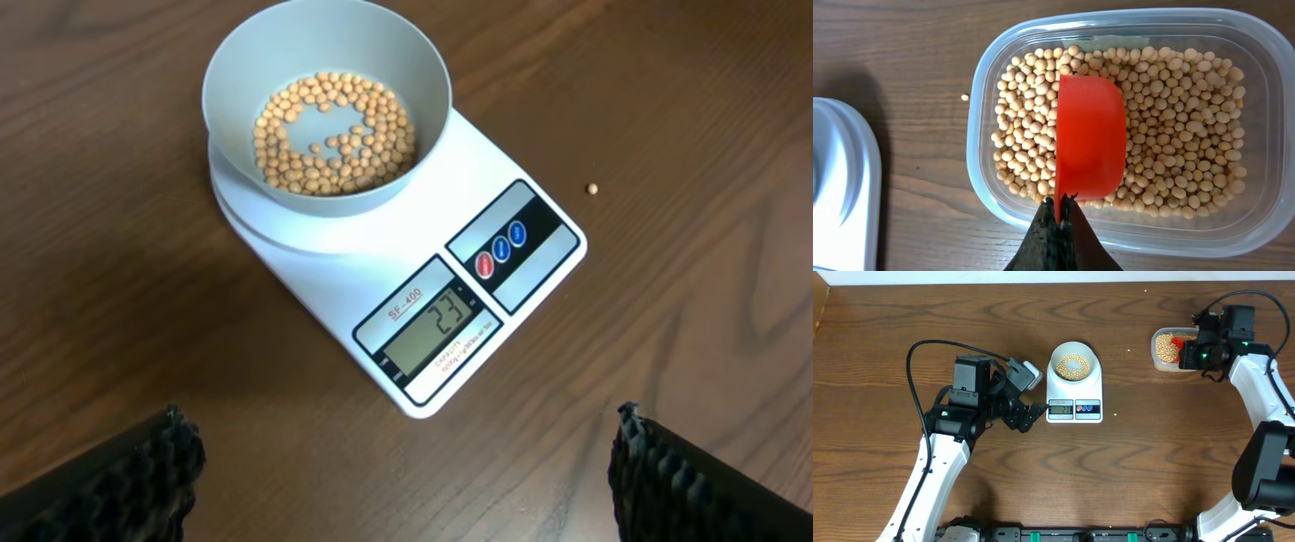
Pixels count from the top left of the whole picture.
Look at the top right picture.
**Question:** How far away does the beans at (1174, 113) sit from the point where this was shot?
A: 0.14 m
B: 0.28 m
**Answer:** A

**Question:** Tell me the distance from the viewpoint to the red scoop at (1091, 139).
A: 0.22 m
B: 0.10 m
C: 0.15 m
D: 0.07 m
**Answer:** B

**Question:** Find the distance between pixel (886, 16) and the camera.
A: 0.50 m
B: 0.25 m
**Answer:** B

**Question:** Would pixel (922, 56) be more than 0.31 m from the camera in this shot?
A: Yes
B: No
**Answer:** B

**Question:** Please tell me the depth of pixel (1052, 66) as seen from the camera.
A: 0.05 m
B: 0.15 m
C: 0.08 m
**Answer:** B

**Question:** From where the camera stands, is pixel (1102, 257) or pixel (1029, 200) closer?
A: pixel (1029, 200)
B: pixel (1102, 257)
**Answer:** B

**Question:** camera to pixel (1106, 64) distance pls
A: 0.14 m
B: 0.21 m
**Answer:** A

